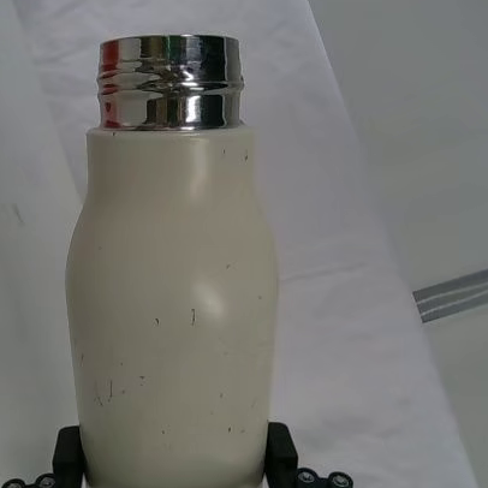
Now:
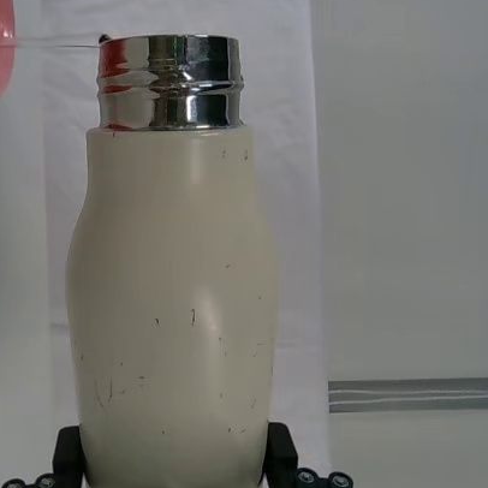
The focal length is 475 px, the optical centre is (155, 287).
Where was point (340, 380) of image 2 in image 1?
[426, 287]
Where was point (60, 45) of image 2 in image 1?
[50, 53]
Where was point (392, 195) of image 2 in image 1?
[429, 79]
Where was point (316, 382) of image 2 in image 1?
[398, 295]
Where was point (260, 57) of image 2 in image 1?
out of view
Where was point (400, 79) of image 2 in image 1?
out of view
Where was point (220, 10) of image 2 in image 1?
out of view
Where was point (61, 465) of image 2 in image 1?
on the gripper
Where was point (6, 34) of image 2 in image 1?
out of view
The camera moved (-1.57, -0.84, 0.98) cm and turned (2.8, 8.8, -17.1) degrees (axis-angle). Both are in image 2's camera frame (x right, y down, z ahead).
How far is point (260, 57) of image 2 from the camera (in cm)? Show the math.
Same point in image 1: out of view, so can't triangulate
Estimated depth ~ 55.4 cm
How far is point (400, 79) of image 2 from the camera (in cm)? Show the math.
Same point in image 1: out of view, so can't triangulate
Estimated depth ~ 73.9 cm
